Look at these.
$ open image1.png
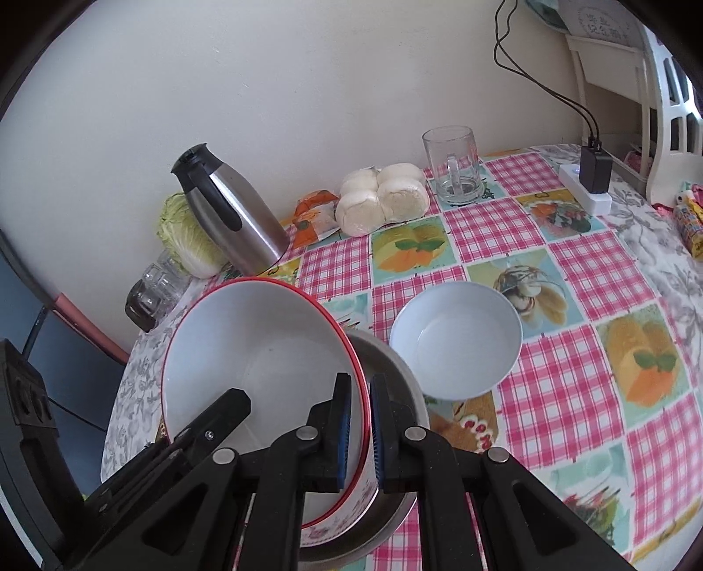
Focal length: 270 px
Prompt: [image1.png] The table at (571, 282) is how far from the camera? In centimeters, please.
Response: 23.7

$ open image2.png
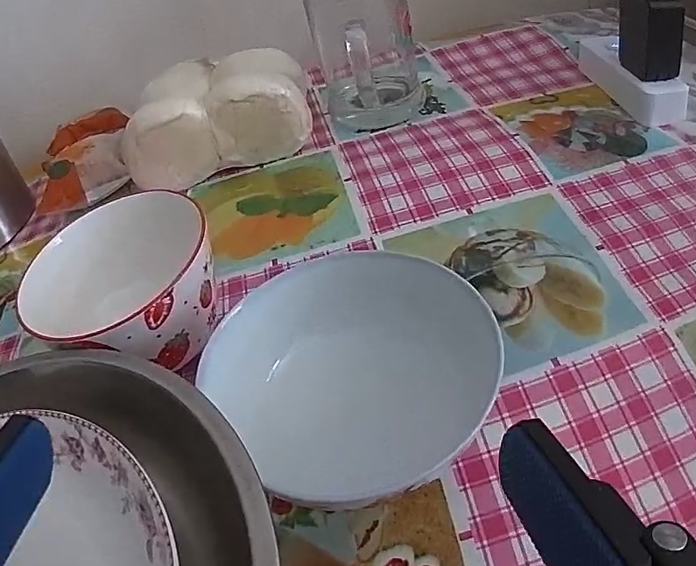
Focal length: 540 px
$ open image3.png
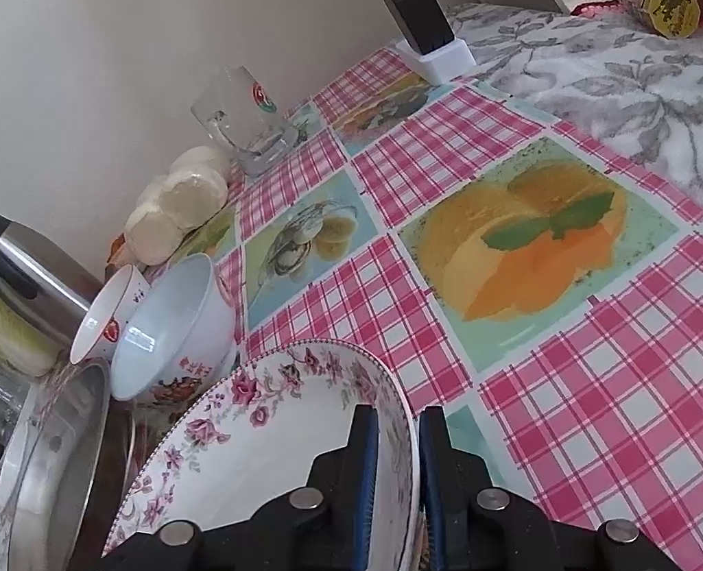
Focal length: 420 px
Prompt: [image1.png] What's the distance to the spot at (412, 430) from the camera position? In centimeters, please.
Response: 7.9

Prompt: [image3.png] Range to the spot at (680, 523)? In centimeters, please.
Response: 8.4

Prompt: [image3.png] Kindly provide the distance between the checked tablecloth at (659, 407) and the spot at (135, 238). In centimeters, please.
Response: 52.3

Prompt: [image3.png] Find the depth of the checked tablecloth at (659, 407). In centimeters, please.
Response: 11.0

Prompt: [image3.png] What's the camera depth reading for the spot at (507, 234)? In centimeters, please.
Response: 20.2

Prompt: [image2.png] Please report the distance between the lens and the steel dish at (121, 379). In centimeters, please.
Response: 20.3

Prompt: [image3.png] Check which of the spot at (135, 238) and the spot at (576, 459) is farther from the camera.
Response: spot at (135, 238)

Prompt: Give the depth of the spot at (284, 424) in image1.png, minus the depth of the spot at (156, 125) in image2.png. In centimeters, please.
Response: -21.7

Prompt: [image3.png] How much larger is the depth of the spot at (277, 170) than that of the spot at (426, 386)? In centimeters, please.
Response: 26.3

